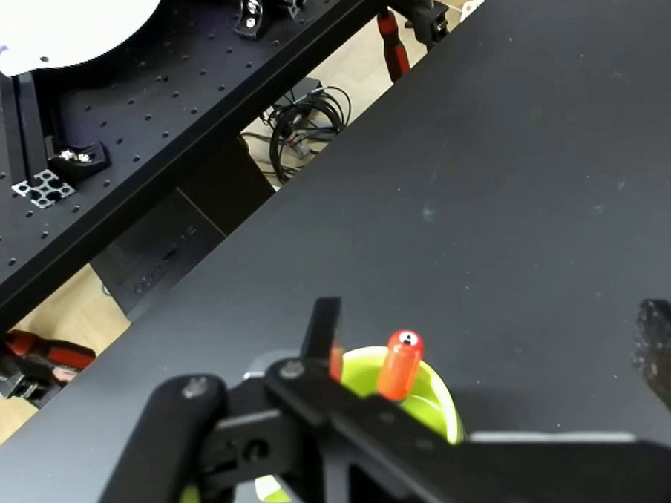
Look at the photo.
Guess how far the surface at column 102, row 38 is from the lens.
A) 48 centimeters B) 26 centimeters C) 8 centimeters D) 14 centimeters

A) 48 centimeters

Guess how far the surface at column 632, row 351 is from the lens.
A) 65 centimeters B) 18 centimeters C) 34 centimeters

C) 34 centimeters

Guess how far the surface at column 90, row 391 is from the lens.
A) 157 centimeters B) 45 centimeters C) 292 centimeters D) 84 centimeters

B) 45 centimeters

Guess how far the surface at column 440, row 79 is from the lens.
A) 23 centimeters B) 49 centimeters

B) 49 centimeters

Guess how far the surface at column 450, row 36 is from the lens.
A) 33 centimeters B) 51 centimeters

B) 51 centimeters

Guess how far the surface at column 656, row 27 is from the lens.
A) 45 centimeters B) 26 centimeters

A) 45 centimeters

